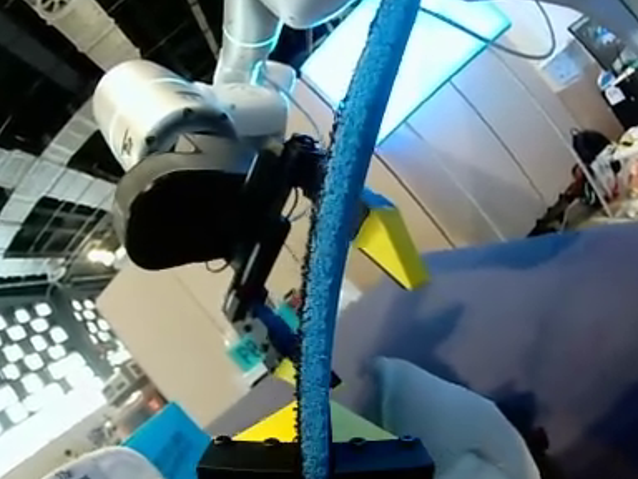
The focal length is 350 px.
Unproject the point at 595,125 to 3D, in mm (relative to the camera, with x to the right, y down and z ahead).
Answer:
(2044, -901, 1914)

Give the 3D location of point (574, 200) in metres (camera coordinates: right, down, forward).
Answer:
(1.859, -0.328, 2.071)

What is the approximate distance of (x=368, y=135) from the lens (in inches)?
2.34

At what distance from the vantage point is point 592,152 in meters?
1.767

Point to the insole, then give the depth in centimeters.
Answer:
(336, 228), 6.1 centimeters

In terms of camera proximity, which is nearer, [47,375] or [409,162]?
[409,162]

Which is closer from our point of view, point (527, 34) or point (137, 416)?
point (527, 34)

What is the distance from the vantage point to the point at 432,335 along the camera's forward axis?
40.7cm

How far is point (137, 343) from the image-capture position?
237.5cm

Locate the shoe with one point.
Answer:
(479,469)

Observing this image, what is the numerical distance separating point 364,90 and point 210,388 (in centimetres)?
267.0

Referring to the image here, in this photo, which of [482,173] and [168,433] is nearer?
[168,433]

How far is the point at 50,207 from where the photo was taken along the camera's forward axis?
14.756ft

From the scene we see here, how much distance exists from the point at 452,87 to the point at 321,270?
2.523 meters

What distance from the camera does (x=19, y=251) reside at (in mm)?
4413

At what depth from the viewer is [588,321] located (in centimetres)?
19.8

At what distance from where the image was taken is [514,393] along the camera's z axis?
205mm

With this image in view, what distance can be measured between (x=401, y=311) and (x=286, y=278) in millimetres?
1532

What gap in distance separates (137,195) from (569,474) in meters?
0.264
